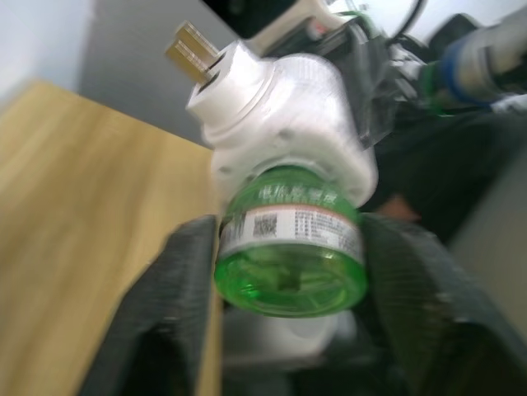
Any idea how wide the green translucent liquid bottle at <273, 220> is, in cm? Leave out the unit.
3.7
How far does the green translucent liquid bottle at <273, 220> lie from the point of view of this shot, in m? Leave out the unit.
0.079
